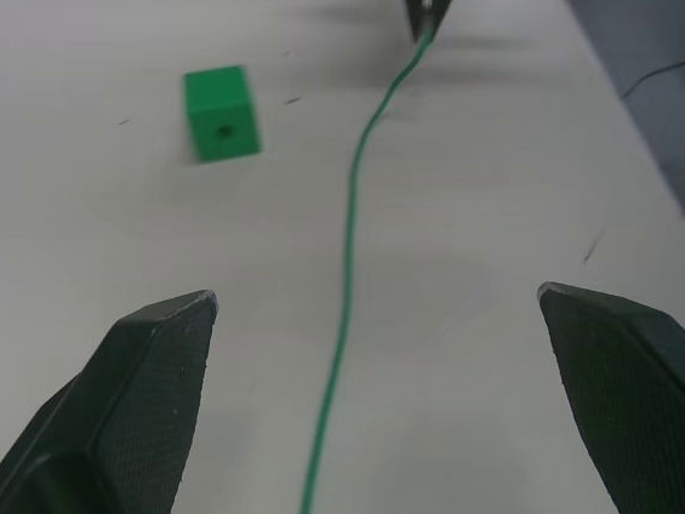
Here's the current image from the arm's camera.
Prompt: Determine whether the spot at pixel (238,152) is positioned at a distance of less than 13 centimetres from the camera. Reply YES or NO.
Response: NO.

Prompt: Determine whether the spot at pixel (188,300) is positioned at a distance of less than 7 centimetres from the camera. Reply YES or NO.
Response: NO.

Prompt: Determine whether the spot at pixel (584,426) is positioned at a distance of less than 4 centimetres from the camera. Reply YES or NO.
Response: NO.

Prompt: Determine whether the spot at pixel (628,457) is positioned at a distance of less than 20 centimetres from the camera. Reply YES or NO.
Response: YES.

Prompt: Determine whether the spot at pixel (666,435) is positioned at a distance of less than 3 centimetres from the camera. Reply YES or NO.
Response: NO.

